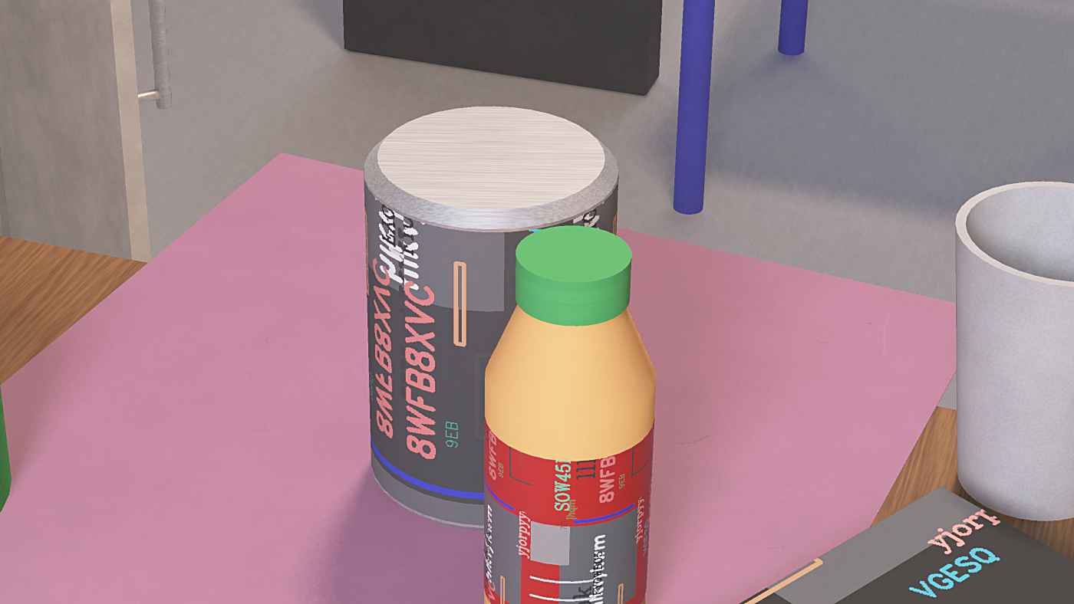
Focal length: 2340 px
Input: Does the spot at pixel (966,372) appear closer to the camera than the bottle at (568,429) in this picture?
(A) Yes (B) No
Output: (B) No
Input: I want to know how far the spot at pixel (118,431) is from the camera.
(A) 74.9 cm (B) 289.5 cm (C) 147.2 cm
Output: (A) 74.9 cm
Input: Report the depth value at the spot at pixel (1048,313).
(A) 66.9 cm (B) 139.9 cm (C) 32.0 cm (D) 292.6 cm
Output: (A) 66.9 cm
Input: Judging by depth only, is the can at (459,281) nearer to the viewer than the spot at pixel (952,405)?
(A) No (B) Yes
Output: (B) Yes
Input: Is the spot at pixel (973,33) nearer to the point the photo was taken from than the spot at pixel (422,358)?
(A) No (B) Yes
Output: (A) No
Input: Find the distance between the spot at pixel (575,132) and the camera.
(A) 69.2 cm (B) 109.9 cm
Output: (A) 69.2 cm
